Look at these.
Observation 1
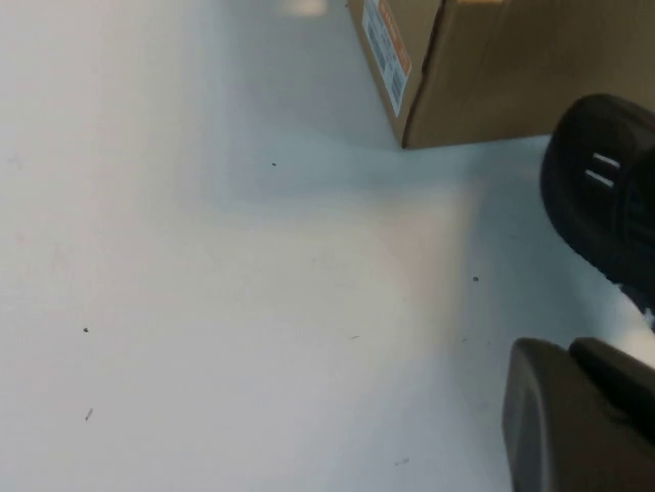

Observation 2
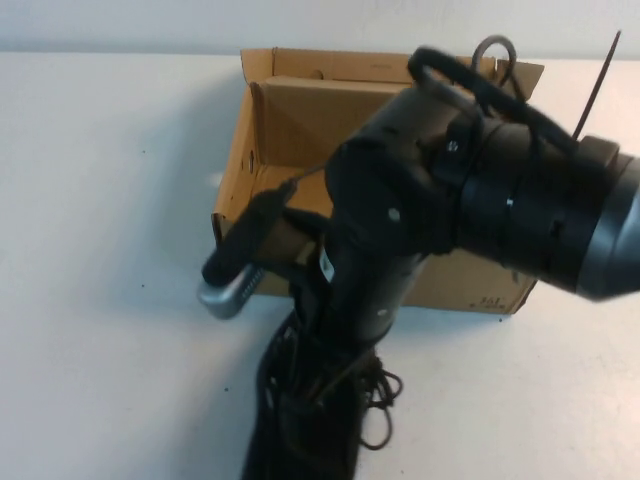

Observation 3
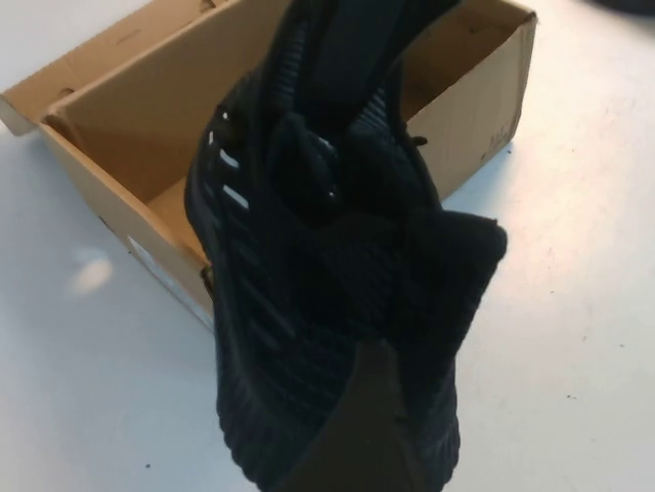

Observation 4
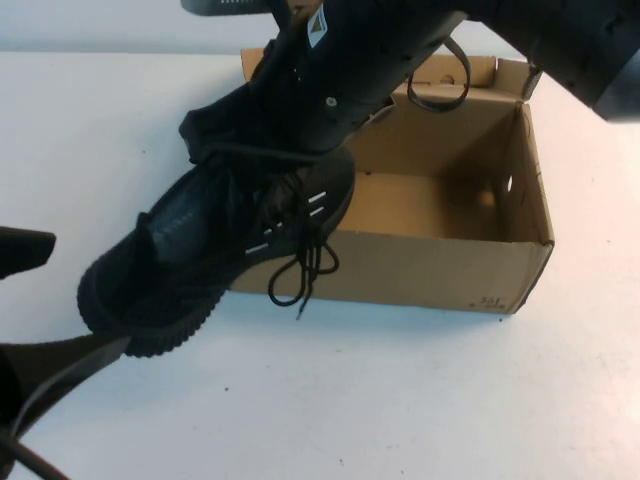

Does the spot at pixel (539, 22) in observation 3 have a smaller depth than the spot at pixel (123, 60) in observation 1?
no
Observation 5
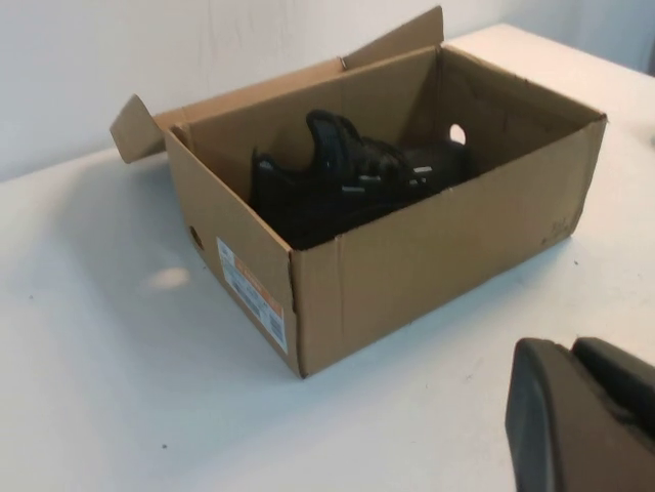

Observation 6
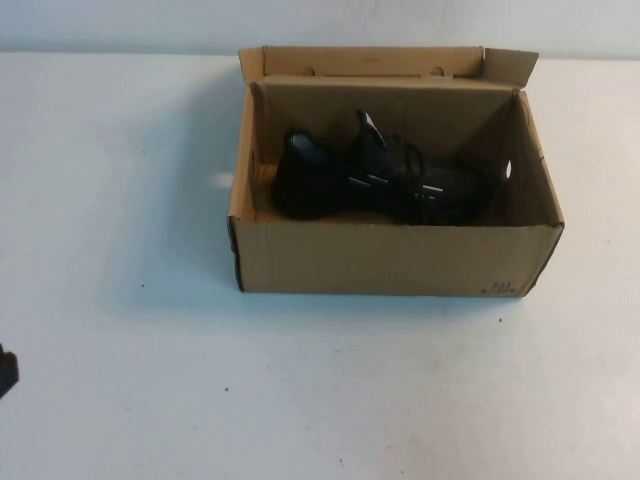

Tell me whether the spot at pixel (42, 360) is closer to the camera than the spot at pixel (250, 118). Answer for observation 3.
no
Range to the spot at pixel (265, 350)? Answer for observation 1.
around 0.365 metres
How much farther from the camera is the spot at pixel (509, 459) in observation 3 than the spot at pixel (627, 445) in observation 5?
0.307 metres
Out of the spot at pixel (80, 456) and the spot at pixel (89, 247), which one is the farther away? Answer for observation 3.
the spot at pixel (89, 247)
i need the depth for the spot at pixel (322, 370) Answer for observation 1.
around 0.362 metres
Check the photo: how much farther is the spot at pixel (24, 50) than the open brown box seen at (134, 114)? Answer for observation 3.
around 0.131 metres
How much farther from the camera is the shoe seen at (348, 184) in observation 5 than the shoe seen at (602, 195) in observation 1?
0.181 metres
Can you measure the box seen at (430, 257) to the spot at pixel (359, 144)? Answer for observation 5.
around 0.139 metres
